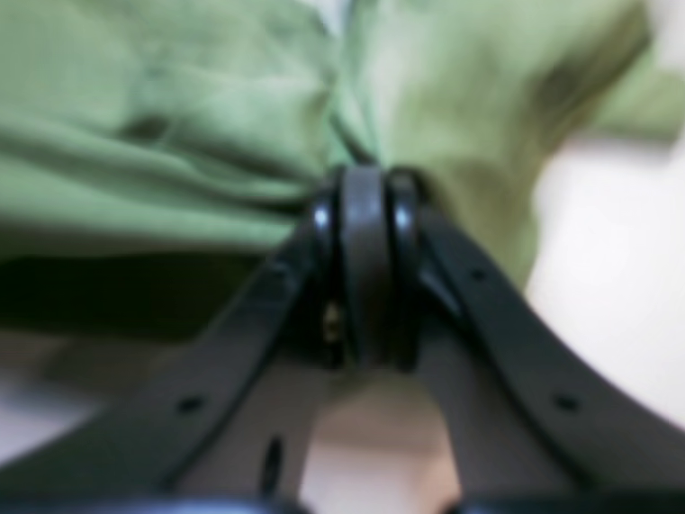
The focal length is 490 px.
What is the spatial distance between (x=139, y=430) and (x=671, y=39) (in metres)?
0.29

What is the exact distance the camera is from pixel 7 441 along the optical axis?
0.21 m

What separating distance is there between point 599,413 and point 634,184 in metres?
0.21

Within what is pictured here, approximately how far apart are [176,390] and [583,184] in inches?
8.71

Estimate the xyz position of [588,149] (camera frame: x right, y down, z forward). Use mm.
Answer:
(119, -52, 228)

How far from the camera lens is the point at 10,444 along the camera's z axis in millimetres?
210

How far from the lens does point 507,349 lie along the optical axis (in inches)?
2.49

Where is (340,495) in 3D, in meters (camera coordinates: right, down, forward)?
(0.000, 0.099, 0.211)

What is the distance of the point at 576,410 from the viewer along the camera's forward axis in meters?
0.05

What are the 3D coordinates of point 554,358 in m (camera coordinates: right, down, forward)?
(0.027, 0.013, 0.062)

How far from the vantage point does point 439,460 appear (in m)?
0.21

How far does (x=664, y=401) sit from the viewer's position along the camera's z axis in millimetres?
223

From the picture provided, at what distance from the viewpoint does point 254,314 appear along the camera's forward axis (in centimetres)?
7.6

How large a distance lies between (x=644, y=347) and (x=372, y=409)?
0.434 feet

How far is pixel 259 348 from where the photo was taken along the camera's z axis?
0.07 m

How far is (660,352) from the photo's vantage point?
225 mm
